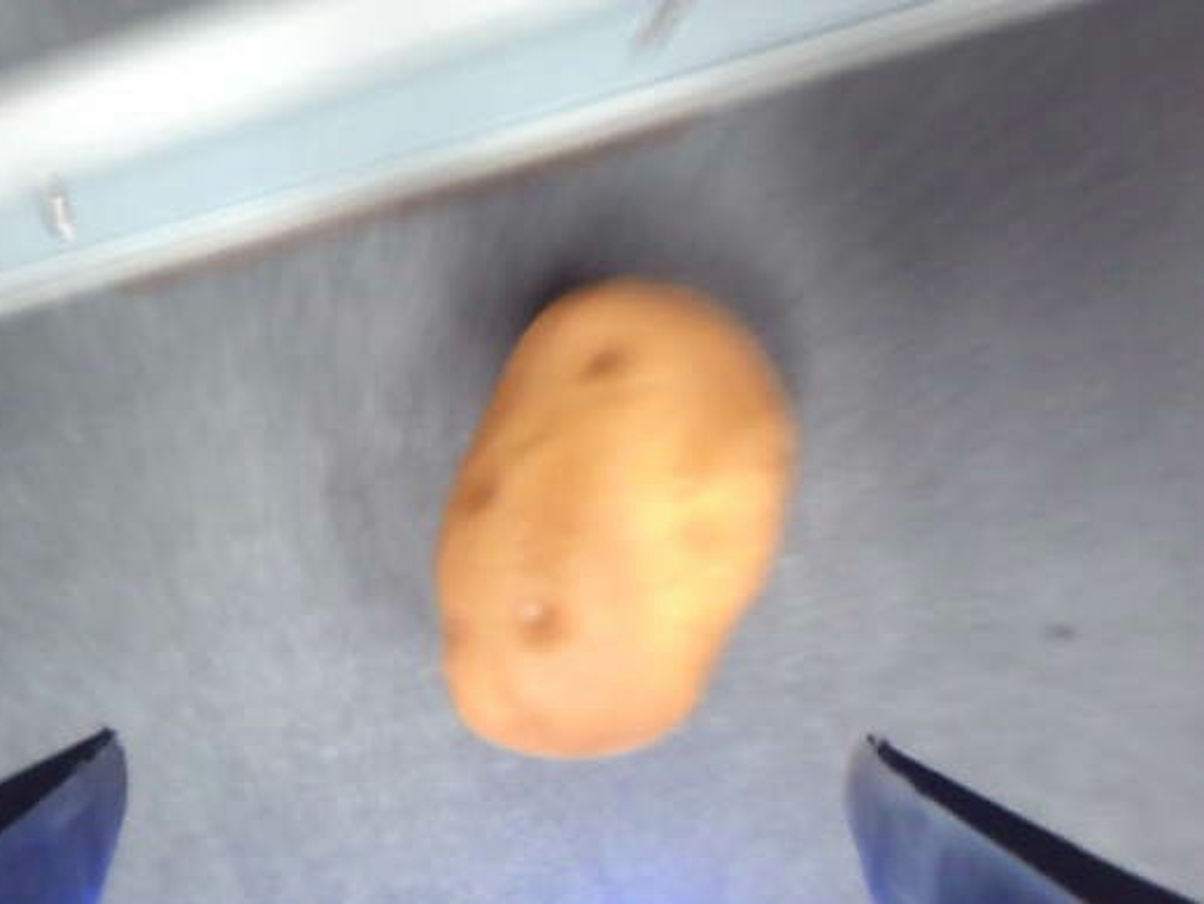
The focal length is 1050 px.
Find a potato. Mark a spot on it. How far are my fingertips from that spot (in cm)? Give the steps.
Where the fingertips would meet: at (504, 758), depth ≈ 13.4 cm
Potato: at (620, 516), depth ≈ 19.1 cm
Forward = object depth − fingertip depth = 19.1 − 13.4 = 5.7 cm
Right of the fingertips ≈ 2.1 cm
Down from the fingertips ≈ -3.3 cm
Distance = √(forward² + right² + down²) = √(5.7² + 2.1² + (-3.3)²) = 6.9 cm
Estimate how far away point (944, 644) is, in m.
0.23
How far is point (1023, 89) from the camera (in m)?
0.21
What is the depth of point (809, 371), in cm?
22.6
